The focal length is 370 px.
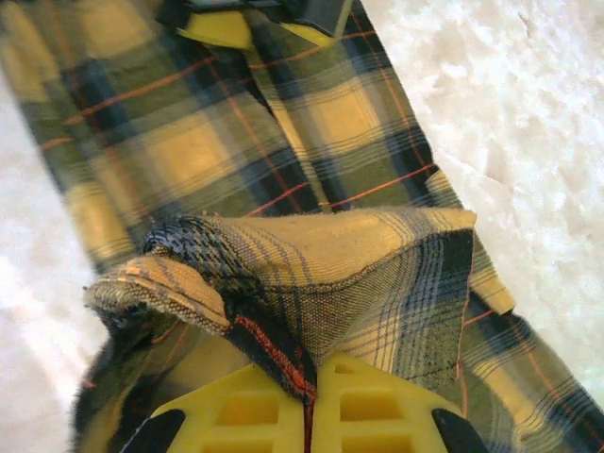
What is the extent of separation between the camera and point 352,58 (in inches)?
12.68

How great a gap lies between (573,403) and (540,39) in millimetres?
347

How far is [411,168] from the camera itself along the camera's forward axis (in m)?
0.317

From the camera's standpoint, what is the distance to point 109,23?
0.296 meters

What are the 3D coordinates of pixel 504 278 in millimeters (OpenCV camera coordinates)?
(178, 43, 324)

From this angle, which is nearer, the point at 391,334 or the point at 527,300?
the point at 391,334

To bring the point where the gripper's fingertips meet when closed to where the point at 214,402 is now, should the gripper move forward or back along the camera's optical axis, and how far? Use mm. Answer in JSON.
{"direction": "back", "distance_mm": 26}

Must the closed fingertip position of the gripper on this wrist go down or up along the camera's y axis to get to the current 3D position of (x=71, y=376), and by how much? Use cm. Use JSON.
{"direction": "down", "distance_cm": 6.6}

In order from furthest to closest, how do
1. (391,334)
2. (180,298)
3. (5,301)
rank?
(5,301), (391,334), (180,298)

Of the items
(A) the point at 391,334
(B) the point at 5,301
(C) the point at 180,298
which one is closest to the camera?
(C) the point at 180,298

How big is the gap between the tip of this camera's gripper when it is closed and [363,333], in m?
0.019

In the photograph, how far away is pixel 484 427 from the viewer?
10.90 inches

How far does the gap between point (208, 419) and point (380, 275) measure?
0.168 ft

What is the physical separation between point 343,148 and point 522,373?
0.235 metres

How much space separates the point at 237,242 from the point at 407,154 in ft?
0.904

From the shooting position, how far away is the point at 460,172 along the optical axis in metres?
0.335

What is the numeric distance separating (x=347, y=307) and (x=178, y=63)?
285 mm

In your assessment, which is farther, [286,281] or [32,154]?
[32,154]

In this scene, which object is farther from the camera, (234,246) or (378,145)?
(378,145)

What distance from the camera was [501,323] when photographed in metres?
0.296

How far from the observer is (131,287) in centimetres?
6.3

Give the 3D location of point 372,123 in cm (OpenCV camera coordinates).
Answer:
(6.0, -9.2, 31.7)

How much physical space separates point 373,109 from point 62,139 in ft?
0.806

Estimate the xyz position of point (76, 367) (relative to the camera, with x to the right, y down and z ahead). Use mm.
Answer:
(-158, 96, 258)

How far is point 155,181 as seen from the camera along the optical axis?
0.280m

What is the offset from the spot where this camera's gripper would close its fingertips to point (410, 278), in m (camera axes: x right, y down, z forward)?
(0.029, -0.022, 0.010)

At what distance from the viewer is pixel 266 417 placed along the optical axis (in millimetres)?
70
